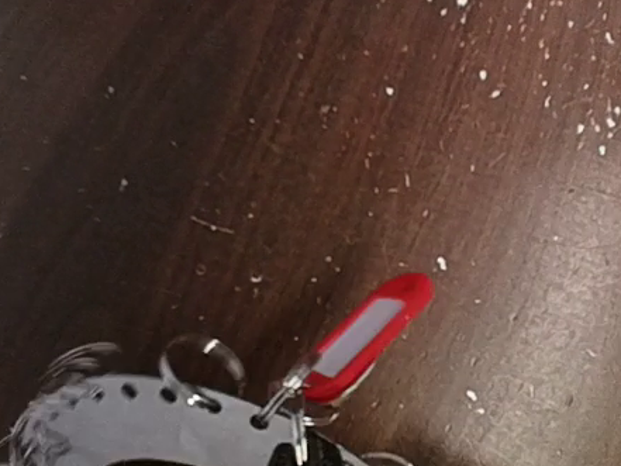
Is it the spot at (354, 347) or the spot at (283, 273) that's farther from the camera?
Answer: spot at (283, 273)
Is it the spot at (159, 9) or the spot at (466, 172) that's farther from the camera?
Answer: spot at (159, 9)
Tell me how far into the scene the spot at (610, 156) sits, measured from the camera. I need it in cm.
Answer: 17
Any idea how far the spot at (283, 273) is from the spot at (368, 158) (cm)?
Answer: 5
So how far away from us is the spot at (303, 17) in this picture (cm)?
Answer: 20
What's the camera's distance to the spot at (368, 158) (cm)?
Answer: 18
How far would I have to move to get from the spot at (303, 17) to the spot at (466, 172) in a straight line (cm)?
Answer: 10
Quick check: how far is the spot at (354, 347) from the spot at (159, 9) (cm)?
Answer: 18
